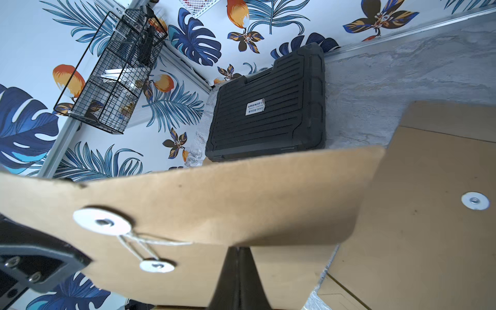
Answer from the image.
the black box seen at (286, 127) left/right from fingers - right 107 millimeters
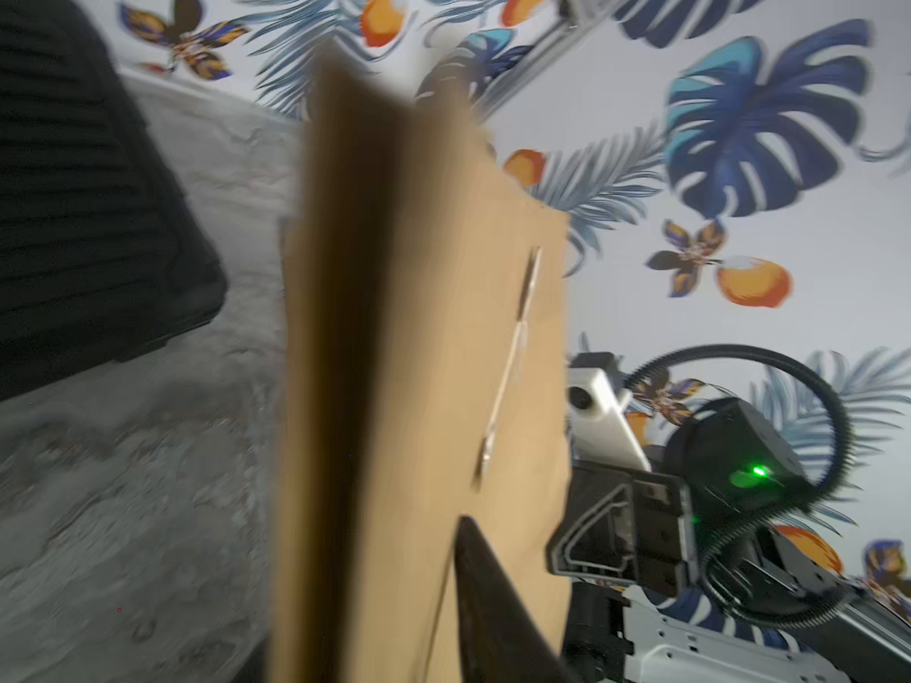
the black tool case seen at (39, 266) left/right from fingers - left 220 millimeters
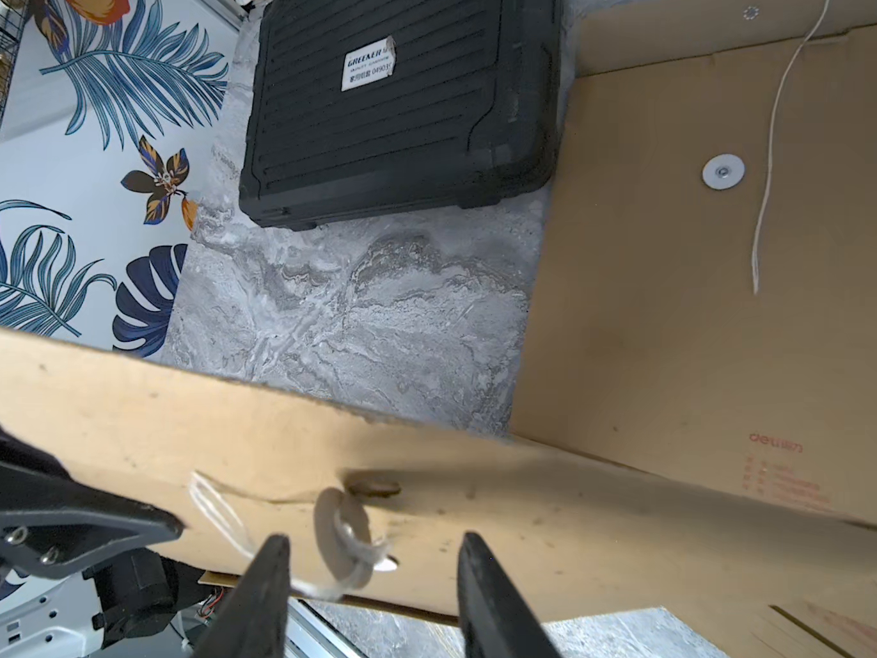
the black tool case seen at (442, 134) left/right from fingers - right 56 millimeters
